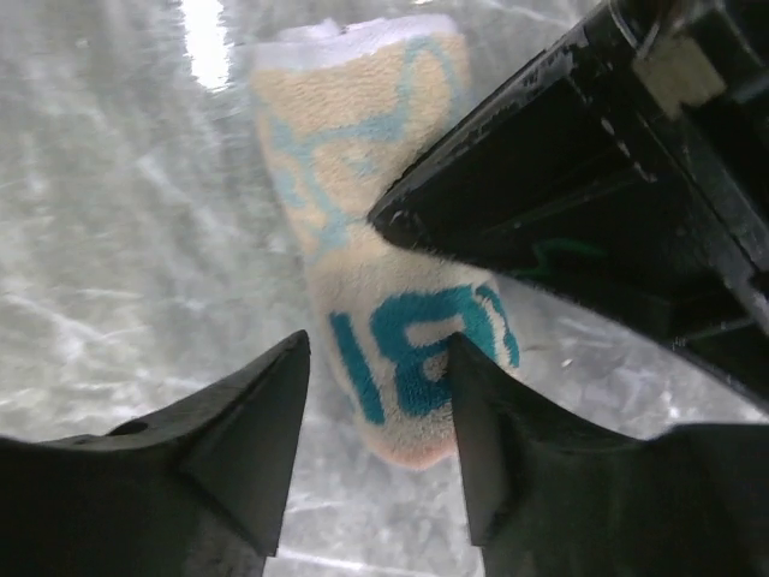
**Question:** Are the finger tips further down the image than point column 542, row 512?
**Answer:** no

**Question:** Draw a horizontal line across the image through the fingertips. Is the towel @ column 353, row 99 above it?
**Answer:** yes

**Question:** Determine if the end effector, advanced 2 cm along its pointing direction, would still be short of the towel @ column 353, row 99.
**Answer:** yes

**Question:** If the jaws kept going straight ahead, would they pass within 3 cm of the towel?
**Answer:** no

